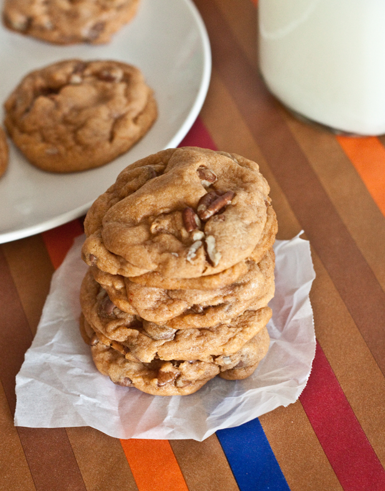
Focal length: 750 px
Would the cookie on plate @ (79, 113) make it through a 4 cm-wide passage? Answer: No
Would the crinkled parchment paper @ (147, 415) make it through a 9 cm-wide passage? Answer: No
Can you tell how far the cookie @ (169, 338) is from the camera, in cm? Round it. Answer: The camera is 30 cm from the cookie @ (169, 338).
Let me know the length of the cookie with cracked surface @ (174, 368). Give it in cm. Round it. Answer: Somewhere around 7 cm.
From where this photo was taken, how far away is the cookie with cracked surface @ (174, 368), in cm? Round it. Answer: About 31 cm from the camera.
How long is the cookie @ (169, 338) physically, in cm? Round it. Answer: About 7 cm, I think.
